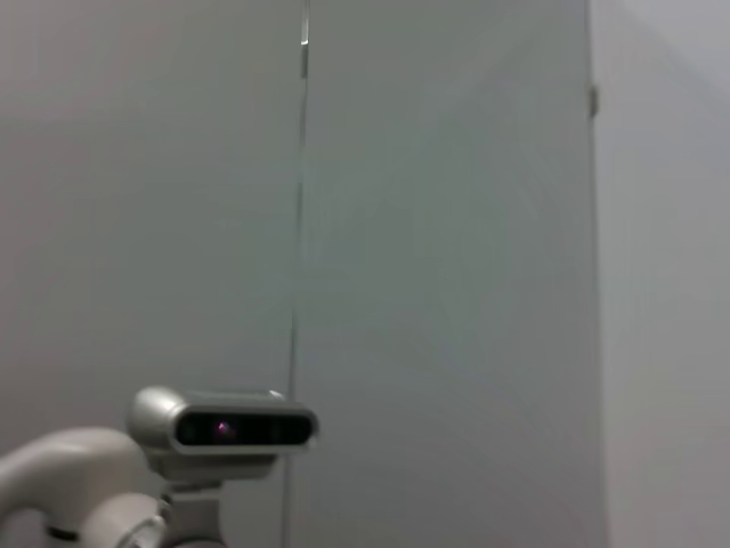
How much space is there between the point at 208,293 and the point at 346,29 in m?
0.354

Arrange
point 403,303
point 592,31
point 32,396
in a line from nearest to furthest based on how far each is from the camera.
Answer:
point 32,396 → point 403,303 → point 592,31

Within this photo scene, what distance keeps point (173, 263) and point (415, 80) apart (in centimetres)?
35.6

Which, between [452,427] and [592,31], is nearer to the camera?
[452,427]

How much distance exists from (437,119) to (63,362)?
1.599 feet

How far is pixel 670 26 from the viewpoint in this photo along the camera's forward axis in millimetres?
760

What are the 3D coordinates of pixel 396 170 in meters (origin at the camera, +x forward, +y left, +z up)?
(0.799, -0.027, 0.122)

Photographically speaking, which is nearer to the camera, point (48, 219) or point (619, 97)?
point (48, 219)

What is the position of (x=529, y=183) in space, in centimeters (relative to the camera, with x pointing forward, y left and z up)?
(83.6, -19.0, 11.2)

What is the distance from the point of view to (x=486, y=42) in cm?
86.1

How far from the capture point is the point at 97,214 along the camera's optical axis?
71.1 centimetres

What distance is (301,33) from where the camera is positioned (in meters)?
0.805

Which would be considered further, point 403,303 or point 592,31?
point 592,31

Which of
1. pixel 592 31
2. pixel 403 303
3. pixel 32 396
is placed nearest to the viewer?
pixel 32 396

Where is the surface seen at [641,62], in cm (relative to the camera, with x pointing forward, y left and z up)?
(79.7, -30.7, 24.4)

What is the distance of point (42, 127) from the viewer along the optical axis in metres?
0.714

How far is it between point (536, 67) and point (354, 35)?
0.234 meters

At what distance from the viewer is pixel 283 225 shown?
0.756 m

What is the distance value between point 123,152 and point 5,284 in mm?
176

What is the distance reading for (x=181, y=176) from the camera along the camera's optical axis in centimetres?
73.9

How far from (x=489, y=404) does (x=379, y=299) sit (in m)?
0.170

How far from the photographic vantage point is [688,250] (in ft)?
2.303

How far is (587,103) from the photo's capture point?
2.876 ft
